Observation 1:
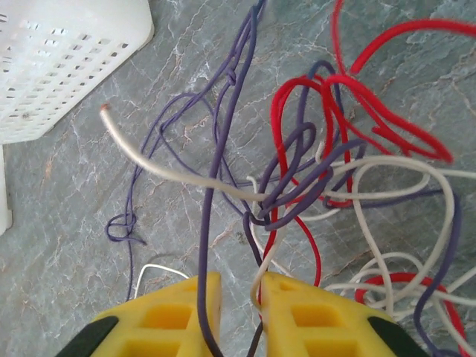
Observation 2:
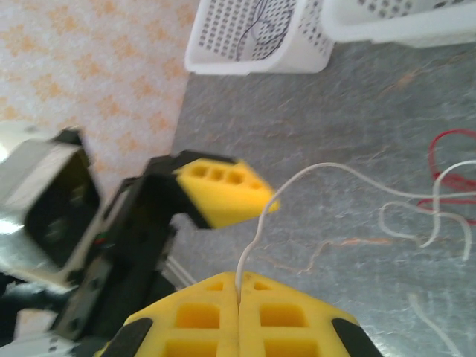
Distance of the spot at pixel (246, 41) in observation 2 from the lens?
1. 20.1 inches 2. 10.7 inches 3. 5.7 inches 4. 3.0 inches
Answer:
1.
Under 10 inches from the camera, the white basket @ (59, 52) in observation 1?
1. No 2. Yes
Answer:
2.
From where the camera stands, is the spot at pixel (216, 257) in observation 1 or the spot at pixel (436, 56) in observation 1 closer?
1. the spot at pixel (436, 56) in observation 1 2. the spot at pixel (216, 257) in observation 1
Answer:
1.
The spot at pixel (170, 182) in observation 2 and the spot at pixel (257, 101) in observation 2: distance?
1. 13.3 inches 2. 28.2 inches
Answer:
1.
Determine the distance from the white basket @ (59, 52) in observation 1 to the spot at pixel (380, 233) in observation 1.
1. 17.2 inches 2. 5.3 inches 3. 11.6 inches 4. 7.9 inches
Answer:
4.
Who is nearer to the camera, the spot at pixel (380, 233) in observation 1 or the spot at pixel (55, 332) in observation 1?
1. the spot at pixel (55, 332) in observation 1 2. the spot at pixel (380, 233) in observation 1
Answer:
2.
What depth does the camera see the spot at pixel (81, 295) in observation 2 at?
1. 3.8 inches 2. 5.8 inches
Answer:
2.
